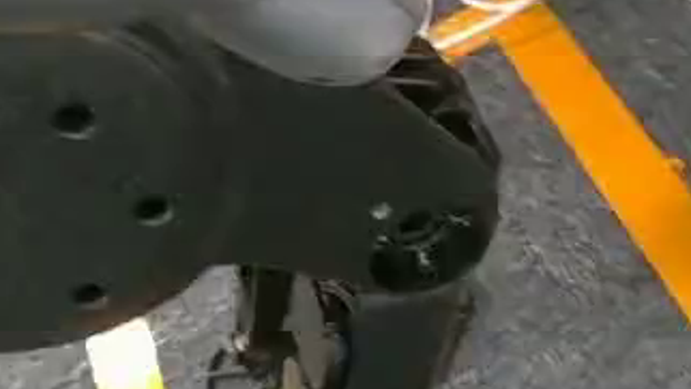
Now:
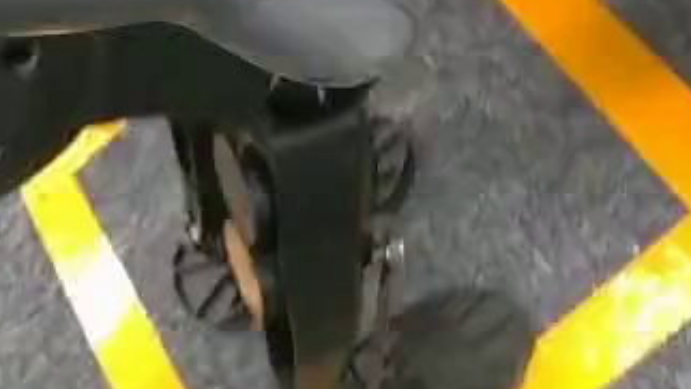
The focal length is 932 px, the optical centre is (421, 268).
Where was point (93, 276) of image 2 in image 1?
[119, 355]
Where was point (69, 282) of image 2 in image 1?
[95, 364]
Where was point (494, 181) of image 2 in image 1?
[552, 345]
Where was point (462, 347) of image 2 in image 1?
out of view
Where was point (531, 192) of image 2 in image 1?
[588, 363]
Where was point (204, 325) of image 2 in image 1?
out of view
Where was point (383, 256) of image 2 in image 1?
out of view
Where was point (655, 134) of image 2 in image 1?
out of view
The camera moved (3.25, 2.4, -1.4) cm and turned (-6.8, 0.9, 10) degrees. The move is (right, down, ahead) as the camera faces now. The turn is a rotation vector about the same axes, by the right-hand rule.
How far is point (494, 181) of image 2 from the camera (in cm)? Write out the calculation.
Same point in image 1: (552, 345)
Lens distortion: small
Corrected for the turn = (552, 345) rotated by (6.8, -0.9, -10) degrees = (539, 212)
Shift in x = 539 - 494 = 45 px
Pixels from centre = 539 - 421 = 118 px
Depth = (focal length * move right - pixels from centre * move ahead) / shift = (932 * 3.25 - 118 * (-1.4)) / 45 = (3029 - (-165.2)) / 45 = 3194.2 / 45 = 71.0 cm
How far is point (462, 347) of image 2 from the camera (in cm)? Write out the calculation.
Same point in image 1: out of view, so can't triangulate
Depth by eye ~ 66.0 cm
